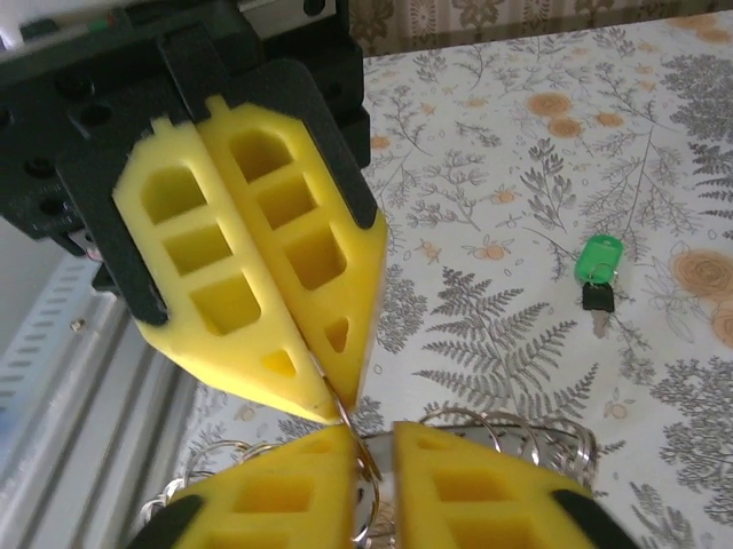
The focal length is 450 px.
To be in the horizontal centre of the wrist-camera image, the metal key at pixel [597, 300] would need to be nudged to the left.
As the camera sees it, getting the green key at pixel [601, 254] to the metal key at pixel [597, 300] takes a move of 1.1 centimeters to the left, 2.9 centimeters down and 1.6 centimeters back.
